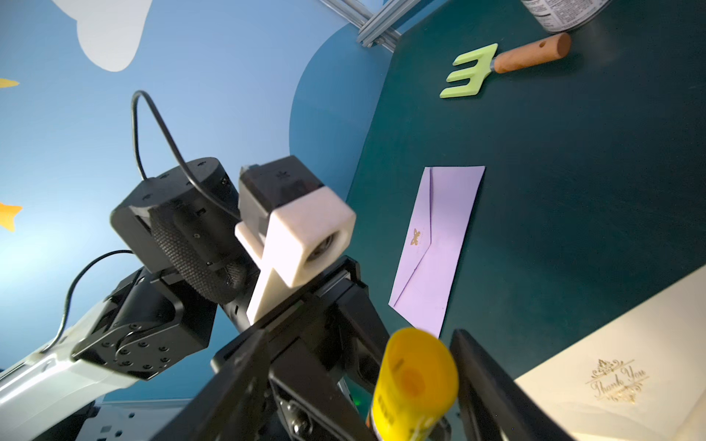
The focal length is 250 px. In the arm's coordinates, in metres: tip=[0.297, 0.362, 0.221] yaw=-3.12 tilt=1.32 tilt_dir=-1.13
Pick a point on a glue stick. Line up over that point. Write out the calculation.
Glue stick: pixel (393, 415)
Going straight down, the gripper lands at: (597, 374)
Offset right in the picture: about 0.007 m (measured in the arm's xy plane; from this camera angle, the point appears left of the landing spot)
Offset up in the picture: about -0.018 m
Picture right, in the arm's axes = (cos(yaw), sin(yaw)) = (cos(-3.12), sin(-3.12)) = (-1.000, -0.022)
Picture up, in the arm's axes = (-sin(yaw), cos(yaw)) = (0.022, -1.000)
Move = offset right * picture right + offset up * picture up = 0.007 * (-1.000, -0.022) + (-0.018) * (0.022, -1.000) = (-0.007, 0.018) m
Goal = tip + move = (0.297, 0.362) + (-0.007, 0.018) = (0.290, 0.380) m
Distance to move = sqrt((-0.007)^2 + 0.018^2) = 0.019 m
Already lined up (within 0.02 m)? 0.019 < 0.02, so yes
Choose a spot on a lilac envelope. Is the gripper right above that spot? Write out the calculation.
Lilac envelope: pixel (449, 184)
Going straight down, the gripper lands at: (597, 374)
Offset right in the picture: about -0.072 m
Offset up in the picture: about 0.222 m
Picture right, in the arm's axes = (cos(yaw), sin(yaw)) = (cos(-3.12), sin(-3.12)) = (-1.000, -0.022)
Picture up, in the arm's axes = (-sin(yaw), cos(yaw)) = (0.022, -1.000)
Move = offset right * picture right + offset up * picture up = -0.072 * (-1.000, -0.022) + 0.222 * (0.022, -1.000) = (0.077, -0.220) m
Goal = tip + move = (0.297, 0.362) + (0.077, -0.220) = (0.374, 0.142) m
Distance to move = sqrt(0.077^2 + (-0.220)^2) = 0.233 m
Lined up (within 0.02 m)? 0.233 >= 0.02, so no
